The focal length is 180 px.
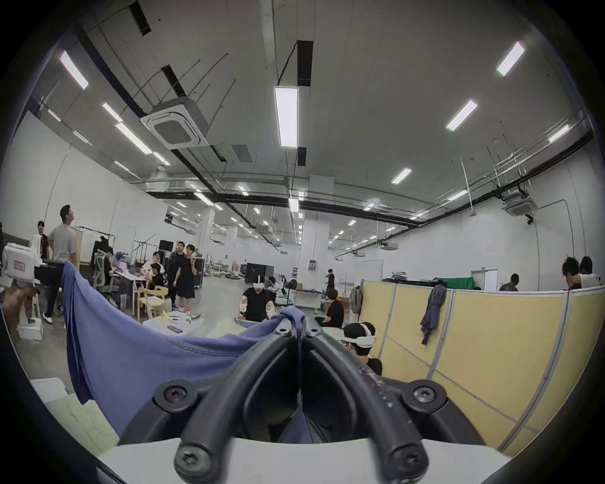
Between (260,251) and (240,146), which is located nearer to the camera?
(240,146)

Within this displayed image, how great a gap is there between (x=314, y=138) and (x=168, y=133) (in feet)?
13.321

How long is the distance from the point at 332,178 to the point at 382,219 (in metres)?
2.590

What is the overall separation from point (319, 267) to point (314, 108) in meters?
5.086

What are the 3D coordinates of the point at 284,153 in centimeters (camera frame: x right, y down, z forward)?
(-62.9, -305.0, 567.1)

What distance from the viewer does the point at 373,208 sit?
265.92 inches

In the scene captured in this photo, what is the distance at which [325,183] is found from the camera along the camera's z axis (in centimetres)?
686.1

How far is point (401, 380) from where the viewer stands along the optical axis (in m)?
1.221

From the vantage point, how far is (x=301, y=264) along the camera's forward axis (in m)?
6.364

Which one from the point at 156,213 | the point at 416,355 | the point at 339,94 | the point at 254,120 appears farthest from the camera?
the point at 156,213

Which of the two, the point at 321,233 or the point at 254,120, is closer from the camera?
the point at 254,120

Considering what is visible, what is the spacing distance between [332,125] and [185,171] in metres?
6.746

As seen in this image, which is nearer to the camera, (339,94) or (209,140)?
(339,94)

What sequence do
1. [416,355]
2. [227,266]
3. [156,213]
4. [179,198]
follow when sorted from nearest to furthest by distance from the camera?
[416,355] < [156,213] < [179,198] < [227,266]

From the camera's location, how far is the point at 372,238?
331.35 inches

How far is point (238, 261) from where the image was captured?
7.990 m

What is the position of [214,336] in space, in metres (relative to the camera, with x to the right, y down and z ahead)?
(-1.049, 1.122, 1.769)

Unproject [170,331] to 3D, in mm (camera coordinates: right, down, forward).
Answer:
(-1187, 798, 1183)

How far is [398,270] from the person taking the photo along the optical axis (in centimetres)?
902.3

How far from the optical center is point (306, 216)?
6674 mm

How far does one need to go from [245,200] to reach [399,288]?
5680 mm

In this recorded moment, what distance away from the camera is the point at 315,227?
663.5 centimetres

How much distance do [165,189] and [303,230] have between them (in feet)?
21.290
